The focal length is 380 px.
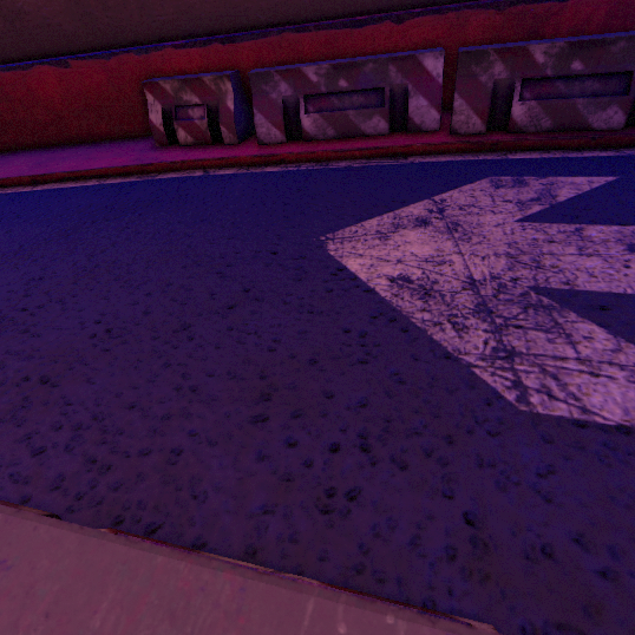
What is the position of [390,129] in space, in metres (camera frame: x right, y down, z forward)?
(0.98, -2.57, 5.06)

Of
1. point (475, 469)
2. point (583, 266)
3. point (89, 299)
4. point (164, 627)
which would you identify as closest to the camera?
point (164, 627)

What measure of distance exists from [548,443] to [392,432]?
66cm

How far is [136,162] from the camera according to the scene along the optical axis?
526 cm

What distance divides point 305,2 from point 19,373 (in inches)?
246

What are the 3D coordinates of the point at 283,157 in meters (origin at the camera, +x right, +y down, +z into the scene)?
(-0.45, -2.12, 4.89)

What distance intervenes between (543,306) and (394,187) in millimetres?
2175

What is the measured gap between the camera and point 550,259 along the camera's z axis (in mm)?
2721

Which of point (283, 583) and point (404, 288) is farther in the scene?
point (404, 288)

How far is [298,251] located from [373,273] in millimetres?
711

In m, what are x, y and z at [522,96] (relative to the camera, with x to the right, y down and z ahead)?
(2.36, -2.56, 4.31)

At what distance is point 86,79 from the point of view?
5.91 metres

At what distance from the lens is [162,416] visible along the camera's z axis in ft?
6.53

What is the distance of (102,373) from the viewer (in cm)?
227

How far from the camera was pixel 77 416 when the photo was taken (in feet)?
6.70

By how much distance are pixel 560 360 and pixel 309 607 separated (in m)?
1.93

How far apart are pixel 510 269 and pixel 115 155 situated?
5842 millimetres

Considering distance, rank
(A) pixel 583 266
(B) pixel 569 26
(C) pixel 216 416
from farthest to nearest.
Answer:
(B) pixel 569 26
(A) pixel 583 266
(C) pixel 216 416

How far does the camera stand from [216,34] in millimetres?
5918

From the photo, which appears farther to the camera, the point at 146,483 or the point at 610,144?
the point at 610,144

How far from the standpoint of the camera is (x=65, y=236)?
387cm

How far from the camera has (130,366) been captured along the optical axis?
7.53 feet

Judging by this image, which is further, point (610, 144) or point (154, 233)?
point (610, 144)
